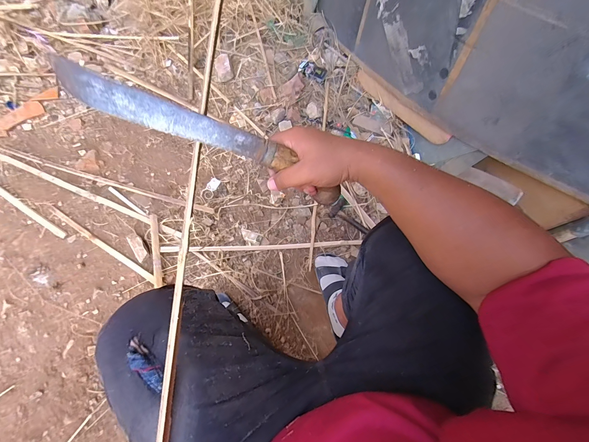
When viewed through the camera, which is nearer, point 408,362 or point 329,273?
point 408,362

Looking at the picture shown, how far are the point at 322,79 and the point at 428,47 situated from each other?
411 mm

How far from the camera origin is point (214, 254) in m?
0.798

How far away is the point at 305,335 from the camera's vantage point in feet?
2.411

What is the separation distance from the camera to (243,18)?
1.119 meters

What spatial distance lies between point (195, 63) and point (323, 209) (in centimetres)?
84.0

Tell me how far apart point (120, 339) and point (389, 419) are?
12.76 inches

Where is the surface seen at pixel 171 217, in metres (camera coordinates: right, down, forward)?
(-0.403, -0.012, 0.854)

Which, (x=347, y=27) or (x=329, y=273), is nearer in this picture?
(x=329, y=273)

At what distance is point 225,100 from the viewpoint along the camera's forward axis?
1024 mm

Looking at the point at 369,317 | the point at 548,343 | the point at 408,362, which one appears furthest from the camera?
the point at 369,317

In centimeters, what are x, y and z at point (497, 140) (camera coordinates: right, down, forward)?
(52.4, -20.7, 67.4)

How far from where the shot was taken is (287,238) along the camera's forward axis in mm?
823

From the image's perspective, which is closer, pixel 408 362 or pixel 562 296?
pixel 562 296

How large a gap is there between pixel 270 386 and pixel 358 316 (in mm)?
160

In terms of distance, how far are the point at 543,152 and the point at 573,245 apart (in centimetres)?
31.7

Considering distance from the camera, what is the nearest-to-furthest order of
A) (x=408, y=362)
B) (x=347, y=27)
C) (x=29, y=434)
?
1. (x=408, y=362)
2. (x=29, y=434)
3. (x=347, y=27)

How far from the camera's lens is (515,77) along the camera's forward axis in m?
0.590

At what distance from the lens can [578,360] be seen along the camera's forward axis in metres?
0.194

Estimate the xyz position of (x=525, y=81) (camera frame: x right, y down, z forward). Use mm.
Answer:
(502, -302, 568)

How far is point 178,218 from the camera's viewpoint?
2.821 ft

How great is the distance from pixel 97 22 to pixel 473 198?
156.0 centimetres

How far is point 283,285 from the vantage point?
0.771 meters
